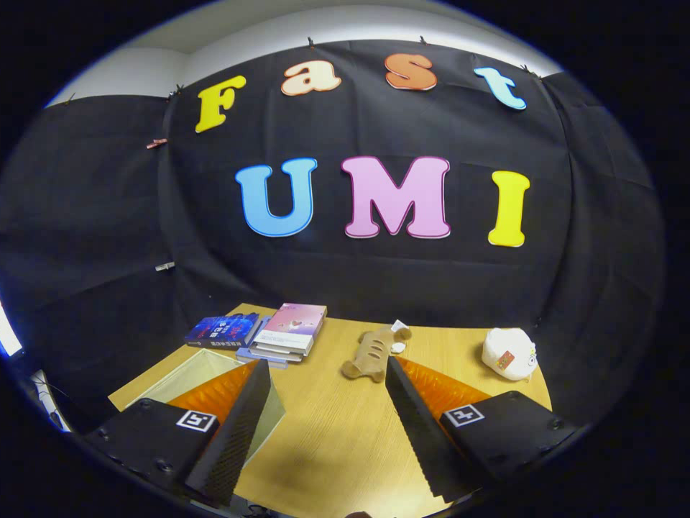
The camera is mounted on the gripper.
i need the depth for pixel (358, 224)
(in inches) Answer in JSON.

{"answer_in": 30.9}

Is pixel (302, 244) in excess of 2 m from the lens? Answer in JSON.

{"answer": false}

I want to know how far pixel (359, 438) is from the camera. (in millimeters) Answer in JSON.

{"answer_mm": 336}

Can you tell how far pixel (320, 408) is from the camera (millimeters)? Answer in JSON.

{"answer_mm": 431}

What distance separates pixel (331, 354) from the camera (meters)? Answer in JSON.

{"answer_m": 0.646}

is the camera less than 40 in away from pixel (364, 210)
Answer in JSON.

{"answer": true}

